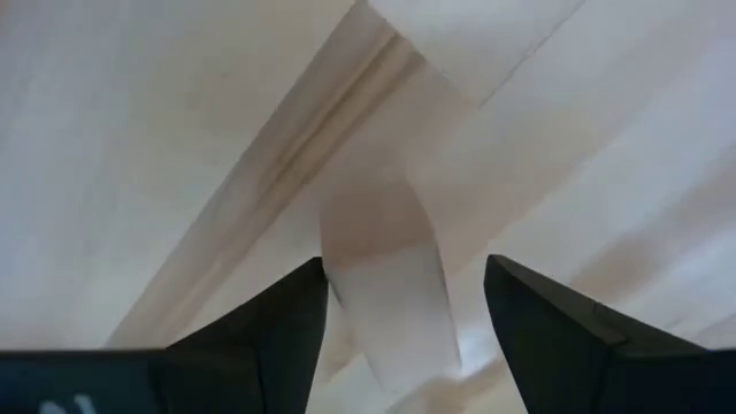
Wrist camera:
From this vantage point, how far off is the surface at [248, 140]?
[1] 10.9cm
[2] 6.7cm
1
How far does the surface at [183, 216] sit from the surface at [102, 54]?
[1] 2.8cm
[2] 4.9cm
2
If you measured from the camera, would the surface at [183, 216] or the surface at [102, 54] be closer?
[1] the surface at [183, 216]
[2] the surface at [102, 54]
2
